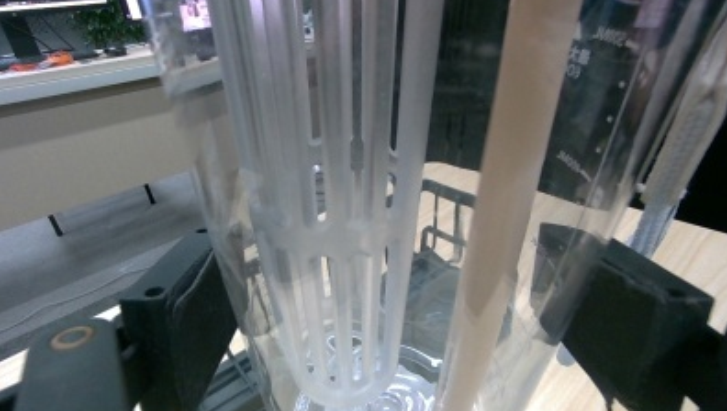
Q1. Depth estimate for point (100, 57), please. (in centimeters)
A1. approx. 128.0 centimeters

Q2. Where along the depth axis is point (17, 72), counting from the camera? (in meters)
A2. approx. 1.120 meters

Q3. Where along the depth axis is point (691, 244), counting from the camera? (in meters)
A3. approx. 0.393 meters

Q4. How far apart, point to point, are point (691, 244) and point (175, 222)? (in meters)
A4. approx. 1.818 meters

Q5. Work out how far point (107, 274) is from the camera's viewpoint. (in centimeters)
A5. approx. 147.5 centimeters

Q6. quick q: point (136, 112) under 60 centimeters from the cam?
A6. no

